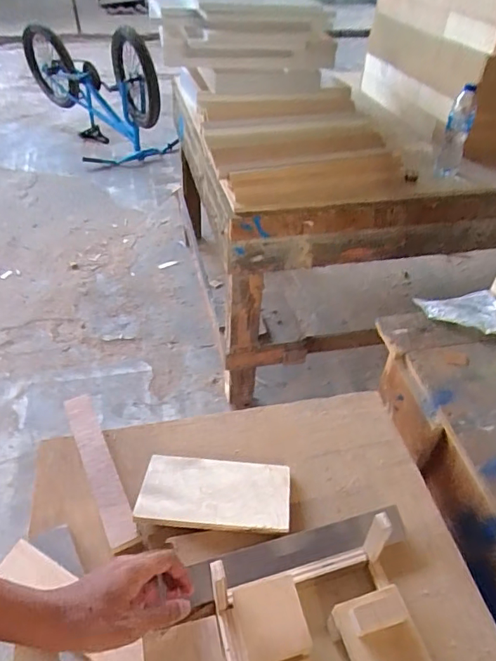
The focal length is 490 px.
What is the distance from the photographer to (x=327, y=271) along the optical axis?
86.66 inches

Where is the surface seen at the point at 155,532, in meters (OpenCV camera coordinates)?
(-0.115, 0.251, 0.605)

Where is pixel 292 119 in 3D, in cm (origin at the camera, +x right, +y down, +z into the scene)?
(12.1, -57.7, 133.3)

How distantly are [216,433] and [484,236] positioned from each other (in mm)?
1055

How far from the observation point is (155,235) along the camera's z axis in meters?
2.40

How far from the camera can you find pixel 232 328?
1471mm

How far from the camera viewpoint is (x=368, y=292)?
2171mm

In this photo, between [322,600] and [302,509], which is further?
[302,509]

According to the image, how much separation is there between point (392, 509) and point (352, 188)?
883 mm

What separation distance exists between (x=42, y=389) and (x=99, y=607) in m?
1.49

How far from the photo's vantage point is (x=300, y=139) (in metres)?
1.27

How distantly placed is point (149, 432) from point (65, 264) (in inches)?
69.47

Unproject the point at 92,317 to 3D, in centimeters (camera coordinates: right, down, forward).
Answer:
(-64.8, -5.4, 203.6)

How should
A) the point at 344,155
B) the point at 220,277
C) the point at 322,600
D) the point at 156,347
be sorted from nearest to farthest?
the point at 322,600, the point at 344,155, the point at 156,347, the point at 220,277

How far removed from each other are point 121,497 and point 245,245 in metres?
0.78

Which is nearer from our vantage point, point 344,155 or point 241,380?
point 344,155

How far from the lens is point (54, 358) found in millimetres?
1898

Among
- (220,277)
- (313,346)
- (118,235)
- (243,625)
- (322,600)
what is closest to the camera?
(243,625)

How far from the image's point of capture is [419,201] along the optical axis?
1.26 metres

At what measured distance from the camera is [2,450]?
5.194ft

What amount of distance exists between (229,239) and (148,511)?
0.78 m

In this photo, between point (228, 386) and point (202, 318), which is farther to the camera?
point (202, 318)

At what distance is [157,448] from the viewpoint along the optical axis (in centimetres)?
70.9
